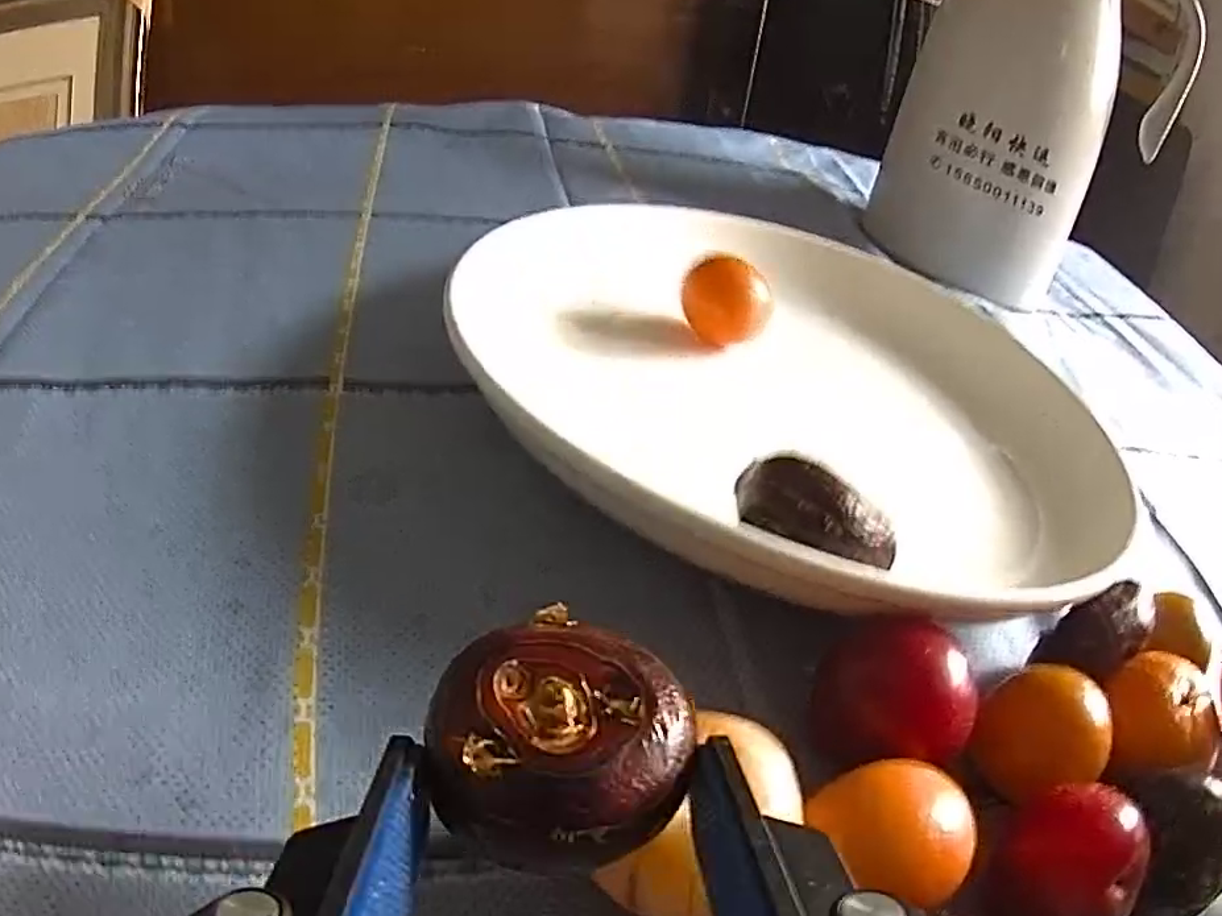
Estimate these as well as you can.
Would 'it's to the right of the dark purple fruit near (556,737)' be a correct hint for locating the small orange near (901,825) in this photo?
=> Yes
If the image were spun half a turn in its own plane, would the small orange near (901,825) lie to the left or right of the dark purple fruit near (556,737)?
=> Left
Suppose I mirror this picture across its horizontal axis. Would the plate near (872,373) then appear on the left or right?
=> Right
